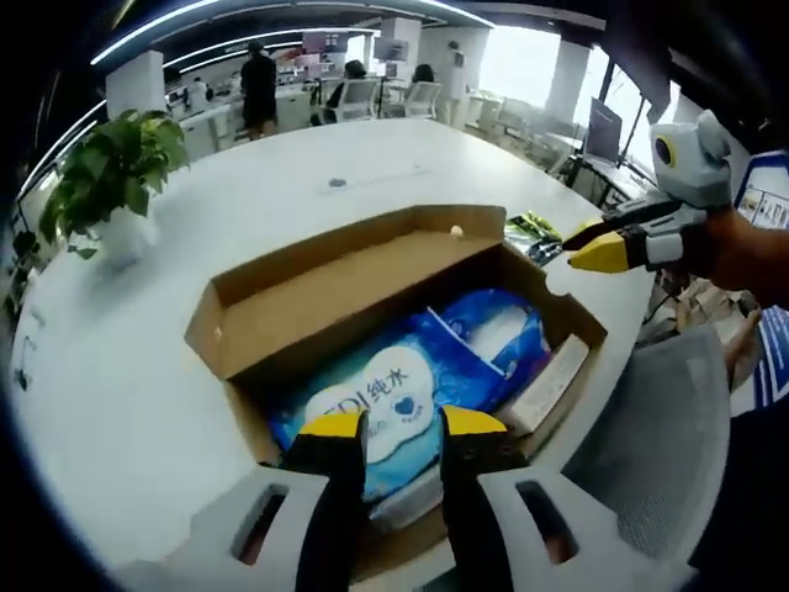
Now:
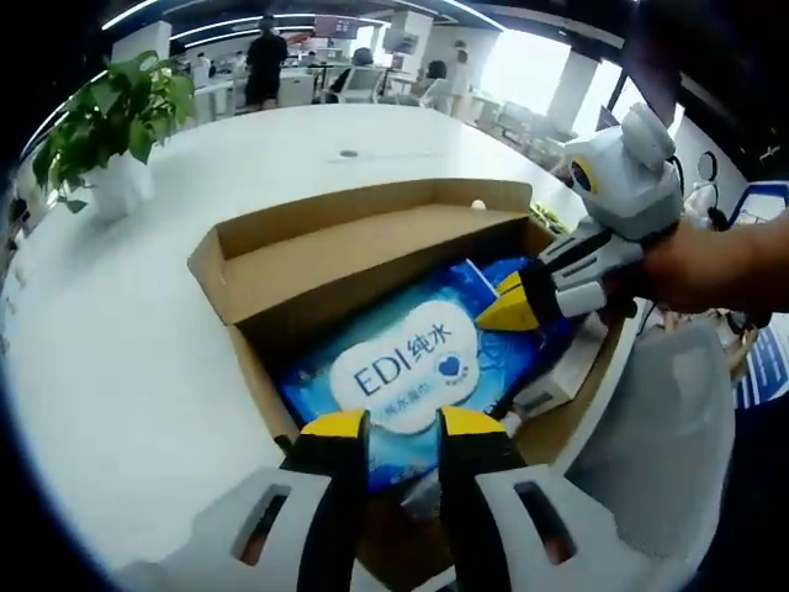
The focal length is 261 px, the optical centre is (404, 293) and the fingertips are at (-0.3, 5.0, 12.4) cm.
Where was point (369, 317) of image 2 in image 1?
[338, 363]
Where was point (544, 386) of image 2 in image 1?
[505, 418]
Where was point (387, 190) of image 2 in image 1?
[370, 225]
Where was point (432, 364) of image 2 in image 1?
[388, 404]
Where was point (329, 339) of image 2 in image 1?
[304, 383]
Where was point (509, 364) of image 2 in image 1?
[465, 401]
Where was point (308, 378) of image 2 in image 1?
[289, 416]
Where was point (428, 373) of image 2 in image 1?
[385, 412]
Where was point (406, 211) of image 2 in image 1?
[388, 244]
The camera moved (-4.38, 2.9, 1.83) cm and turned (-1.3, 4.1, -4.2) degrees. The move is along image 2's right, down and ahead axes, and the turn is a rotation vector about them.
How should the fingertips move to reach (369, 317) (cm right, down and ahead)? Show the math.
In image 1: (338, 363)
Lens distortion: small
With the camera's turn undone = (338, 363) rotated by (1.3, -4.1, 4.2) degrees = (313, 352)
Parallax in x = 313 - 369 = -56 px
Pixels from centre = 313 - 404 = -91 px
Depth = (focal length * move right - pixels from centre * move ahead) / parallax = (261 * (-4.38) - (-91) * 1.83) / (-56) = (-1143.18 - (-166.53)) / (-56) = -976.65 / (-56) = 17.4 cm
Right of the camera = (x - centre x) * depth / focal length = (369 - 404) * 17.4 / 261 = -2.3 cm
Down from the camera = (y - centre y) * depth / focal length = (317 - 293) * 17.4 / 261 = 1.6 cm
Offset = (right, down, depth) - fingertips = (-2.3, 1.6, 17.4) - (-0.3, 5.0, 12.4) = (-2.0, -3.4, 5.0) cm
Is that point where the fingertips would close? no
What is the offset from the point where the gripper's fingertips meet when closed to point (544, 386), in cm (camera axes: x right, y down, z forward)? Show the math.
In image 1: (505, 418)
Lens distortion: too large to triangulate
Depth ~ 16.8 cm
Right of the camera ~ 10.6 cm
Down from the camera ~ 7.0 cm
Offset = (right, down, depth) - fingertips = (10.6, 7.0, 16.8) - (-0.3, 5.0, 12.4) = (10.9, 2.0, 4.4) cm
Is that point where the fingertips would close? no
